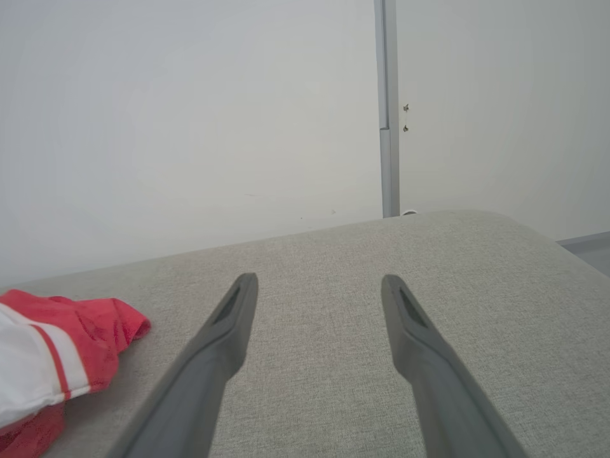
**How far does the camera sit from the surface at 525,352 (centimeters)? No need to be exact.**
About 22 centimeters from the camera.

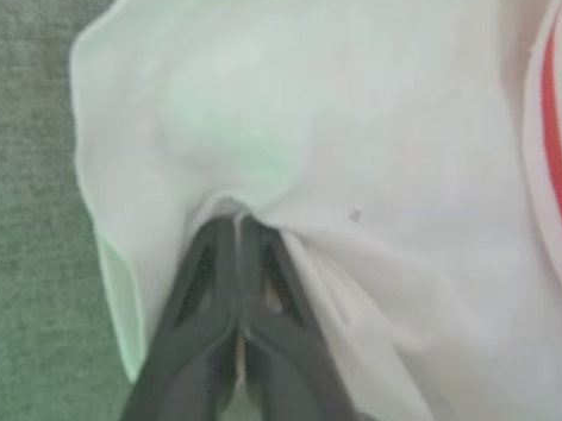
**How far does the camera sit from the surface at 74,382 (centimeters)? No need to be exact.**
About 10 centimeters from the camera.

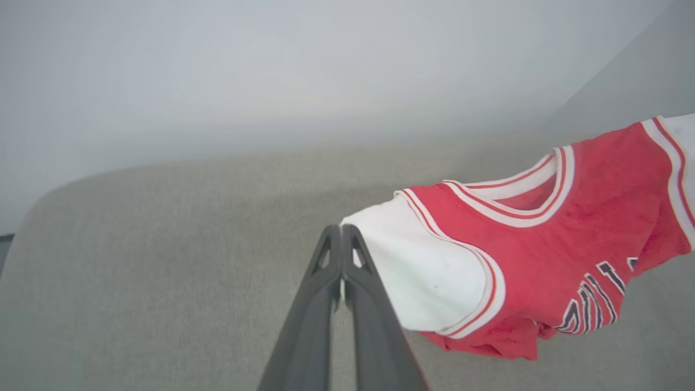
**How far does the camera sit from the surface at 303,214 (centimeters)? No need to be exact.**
About 33 centimeters from the camera.

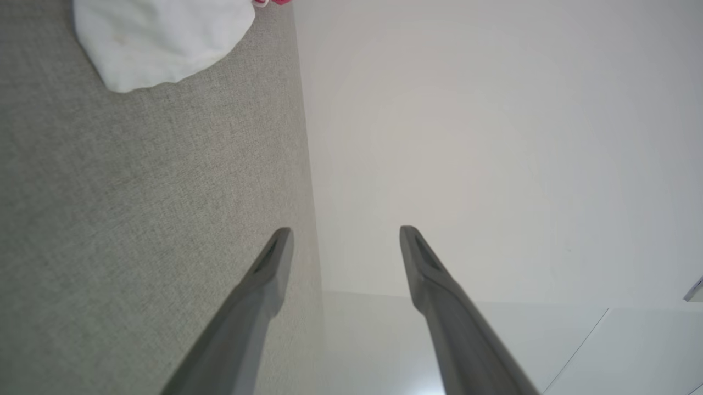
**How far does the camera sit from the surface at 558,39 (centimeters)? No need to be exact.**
About 44 centimeters from the camera.

